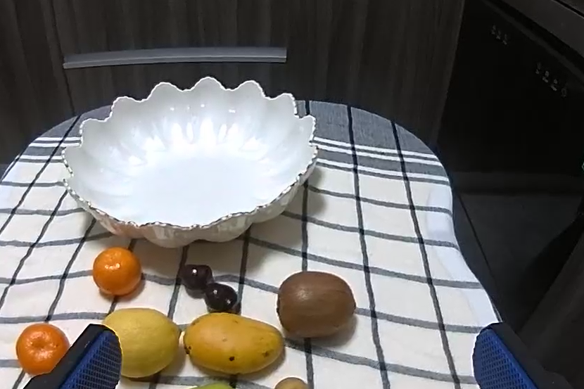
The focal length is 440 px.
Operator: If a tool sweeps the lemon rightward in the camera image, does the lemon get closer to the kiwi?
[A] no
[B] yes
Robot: B
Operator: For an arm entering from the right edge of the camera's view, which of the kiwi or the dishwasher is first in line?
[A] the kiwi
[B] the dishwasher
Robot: B
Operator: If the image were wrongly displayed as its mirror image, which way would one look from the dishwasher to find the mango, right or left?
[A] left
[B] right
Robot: B
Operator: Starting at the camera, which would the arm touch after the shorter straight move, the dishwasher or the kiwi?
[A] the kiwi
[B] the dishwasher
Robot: A
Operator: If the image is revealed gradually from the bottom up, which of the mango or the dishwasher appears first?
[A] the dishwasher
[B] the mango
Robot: B
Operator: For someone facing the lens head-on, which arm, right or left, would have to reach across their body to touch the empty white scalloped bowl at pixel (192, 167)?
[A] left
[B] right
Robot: A
